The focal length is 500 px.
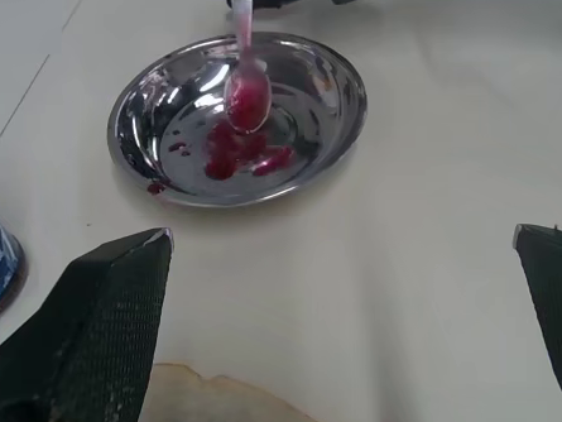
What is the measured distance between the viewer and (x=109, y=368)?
71 millimetres

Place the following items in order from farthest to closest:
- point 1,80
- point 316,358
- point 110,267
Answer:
point 1,80
point 316,358
point 110,267

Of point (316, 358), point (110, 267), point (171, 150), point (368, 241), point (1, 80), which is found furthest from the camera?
point (1, 80)

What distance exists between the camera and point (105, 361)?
70 mm

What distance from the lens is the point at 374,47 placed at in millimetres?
325

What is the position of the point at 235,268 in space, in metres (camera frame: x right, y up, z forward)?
(-0.021, -0.027, 0.232)

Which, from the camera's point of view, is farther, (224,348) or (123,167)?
(123,167)

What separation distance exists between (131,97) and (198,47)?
51 mm

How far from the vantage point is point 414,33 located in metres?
0.33

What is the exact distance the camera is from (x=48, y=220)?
0.27 m

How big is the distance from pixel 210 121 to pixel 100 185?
0.07 meters

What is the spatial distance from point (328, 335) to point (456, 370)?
51 mm

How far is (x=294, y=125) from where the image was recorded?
0.28 m

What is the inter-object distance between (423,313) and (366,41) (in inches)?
7.89

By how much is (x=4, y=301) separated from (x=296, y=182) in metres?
0.14

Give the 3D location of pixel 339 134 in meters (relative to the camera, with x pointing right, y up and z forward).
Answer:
(0.031, 0.040, 0.262)

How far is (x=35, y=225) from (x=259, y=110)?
0.13 metres

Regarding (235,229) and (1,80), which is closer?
(235,229)

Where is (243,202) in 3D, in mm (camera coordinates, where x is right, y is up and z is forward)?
(-17, 4, 233)

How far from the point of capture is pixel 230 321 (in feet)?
0.71

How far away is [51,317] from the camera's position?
6.7cm

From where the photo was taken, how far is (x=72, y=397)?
61 millimetres

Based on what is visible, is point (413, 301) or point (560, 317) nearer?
point (560, 317)
